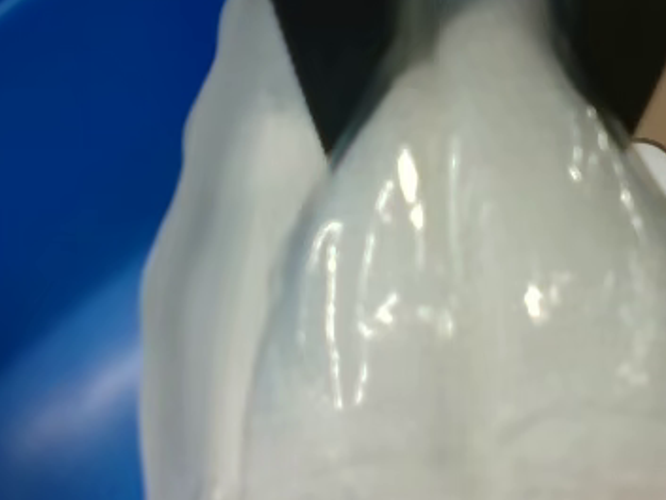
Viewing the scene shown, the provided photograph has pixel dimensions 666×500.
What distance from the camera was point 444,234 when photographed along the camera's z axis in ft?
0.360

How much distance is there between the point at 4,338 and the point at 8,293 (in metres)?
0.020

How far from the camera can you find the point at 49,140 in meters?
0.280

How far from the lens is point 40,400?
0.346m

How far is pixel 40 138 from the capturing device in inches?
10.86

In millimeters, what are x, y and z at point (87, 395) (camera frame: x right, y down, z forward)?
(-71, 42, 348)

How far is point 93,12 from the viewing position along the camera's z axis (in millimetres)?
250

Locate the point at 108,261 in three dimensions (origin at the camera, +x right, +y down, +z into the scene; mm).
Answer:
(-67, 3, 356)

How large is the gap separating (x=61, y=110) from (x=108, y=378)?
10.5 centimetres

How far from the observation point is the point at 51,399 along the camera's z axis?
0.347 meters

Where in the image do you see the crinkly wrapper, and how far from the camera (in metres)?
(480, 393), 0.108 metres

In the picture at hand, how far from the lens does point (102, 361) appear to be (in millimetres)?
352

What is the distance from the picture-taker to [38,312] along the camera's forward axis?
0.347m
